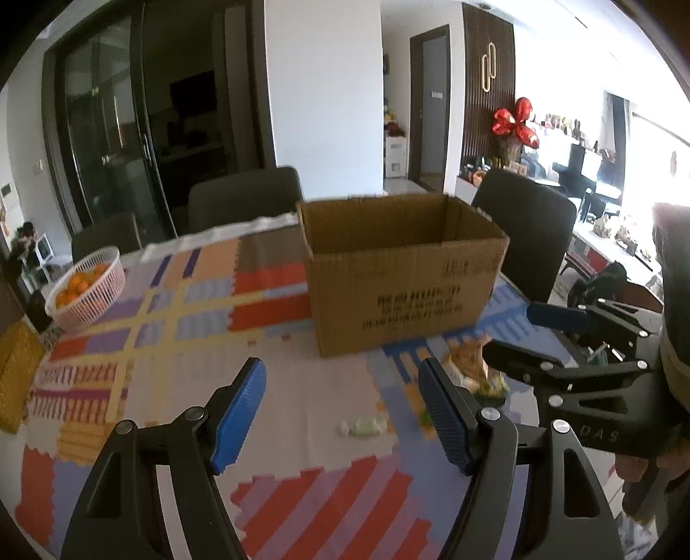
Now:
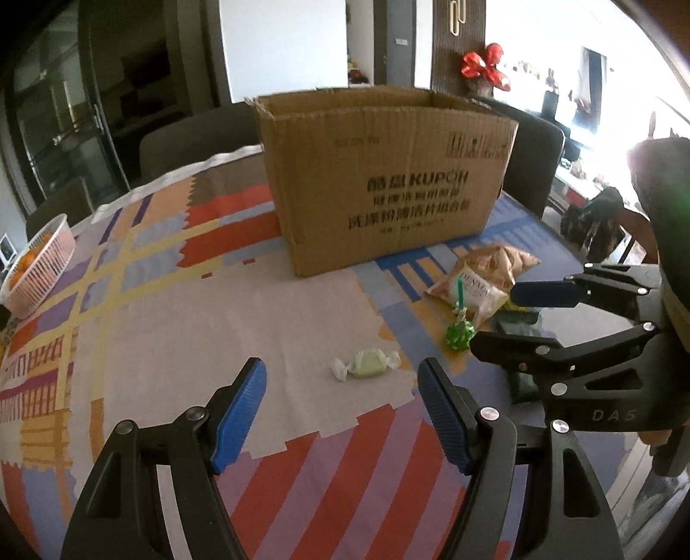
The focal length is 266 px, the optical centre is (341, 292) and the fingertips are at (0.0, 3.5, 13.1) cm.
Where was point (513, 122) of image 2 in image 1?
[504, 241]
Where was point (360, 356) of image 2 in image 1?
[359, 420]
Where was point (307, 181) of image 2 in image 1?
[333, 300]
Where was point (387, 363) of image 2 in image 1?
[377, 427]
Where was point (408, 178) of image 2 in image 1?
[409, 295]
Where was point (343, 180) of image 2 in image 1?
[360, 299]
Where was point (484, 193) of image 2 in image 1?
[476, 298]
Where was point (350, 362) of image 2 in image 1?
[352, 424]
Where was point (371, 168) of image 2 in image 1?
[381, 290]
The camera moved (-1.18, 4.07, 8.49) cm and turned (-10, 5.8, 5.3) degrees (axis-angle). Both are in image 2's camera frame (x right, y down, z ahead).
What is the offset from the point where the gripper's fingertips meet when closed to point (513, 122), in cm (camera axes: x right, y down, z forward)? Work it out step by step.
Match in image 1: (504, 241)
Lens distortion: too large to triangulate
Depth: about 16.9 cm
Right of the camera: about 15.9 cm
Down from the camera: about -15.8 cm
From the fingertips = (right, down, depth) - fingertips = (15.9, -15.8, 16.9) - (0.0, 3.5, 13.1) = (15.9, -19.3, 3.8) cm
Would the fingertips close on that exact spot? no
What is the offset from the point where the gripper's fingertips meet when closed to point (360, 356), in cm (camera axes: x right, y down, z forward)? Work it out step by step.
Match in image 1: (359, 420)
Lens distortion: too large to triangulate
Depth: about 18.9 cm
Right of the camera = (x - centre x) * depth / focal length = (360 - 341) * 18.9 / 266 = 1.3 cm
Down from the camera = (y - centre y) * depth / focal length = (356 - 292) * 18.9 / 266 = 4.5 cm
From the fingertips = (right, down, depth) - fingertips = (1.3, 4.5, 18.9) - (0.0, 3.5, 13.1) = (1.3, 1.0, 5.8) cm
Would the fingertips close on that exact spot? no
